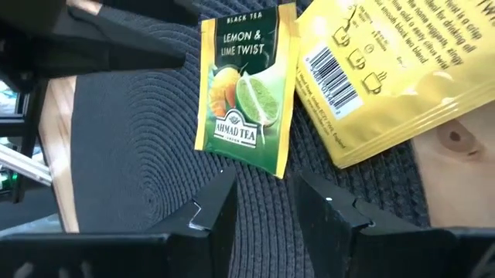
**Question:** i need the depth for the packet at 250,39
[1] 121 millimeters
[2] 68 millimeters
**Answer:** 1

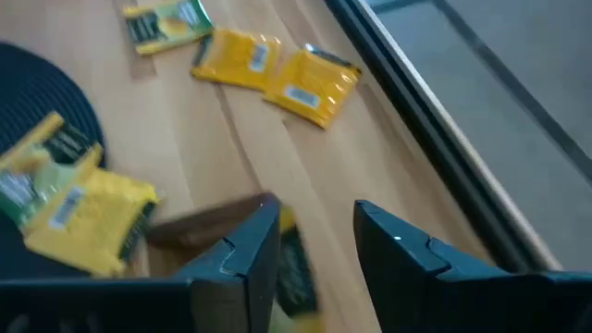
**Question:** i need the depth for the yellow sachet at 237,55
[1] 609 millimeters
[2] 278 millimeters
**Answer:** 2

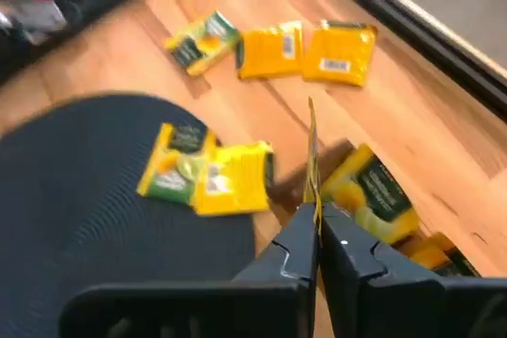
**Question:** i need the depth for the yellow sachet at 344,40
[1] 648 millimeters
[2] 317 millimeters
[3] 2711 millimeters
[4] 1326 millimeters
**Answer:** 2

